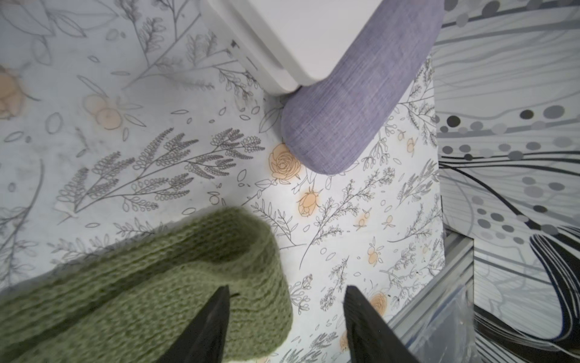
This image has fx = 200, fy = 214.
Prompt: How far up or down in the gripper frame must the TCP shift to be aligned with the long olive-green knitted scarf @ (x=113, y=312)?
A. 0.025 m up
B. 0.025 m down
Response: B.

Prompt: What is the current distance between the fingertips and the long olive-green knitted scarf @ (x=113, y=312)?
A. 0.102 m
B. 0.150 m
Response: A.

